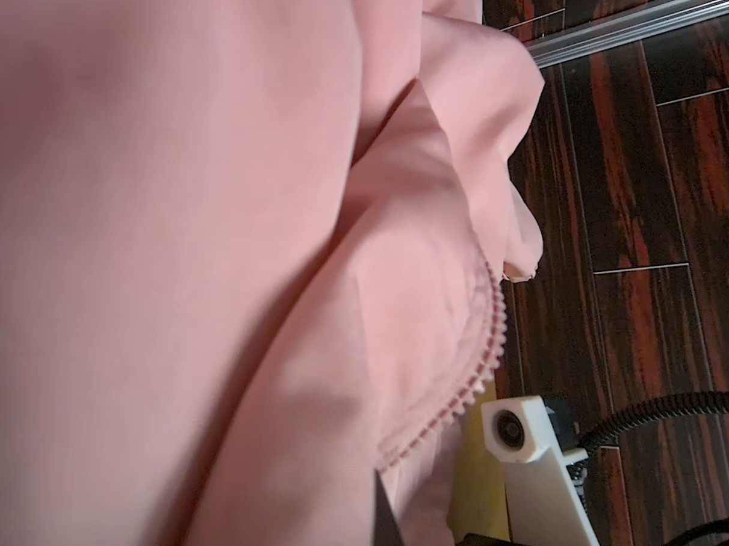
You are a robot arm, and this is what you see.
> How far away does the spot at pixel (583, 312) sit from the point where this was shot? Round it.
24 inches
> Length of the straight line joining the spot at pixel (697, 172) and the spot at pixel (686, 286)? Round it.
6 inches
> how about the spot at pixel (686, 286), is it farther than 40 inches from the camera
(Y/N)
N
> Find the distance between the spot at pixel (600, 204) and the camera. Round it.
25 inches
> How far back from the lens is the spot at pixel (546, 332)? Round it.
25 inches
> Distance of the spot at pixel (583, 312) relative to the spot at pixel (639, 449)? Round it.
7 inches
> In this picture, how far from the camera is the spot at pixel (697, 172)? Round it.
23 inches
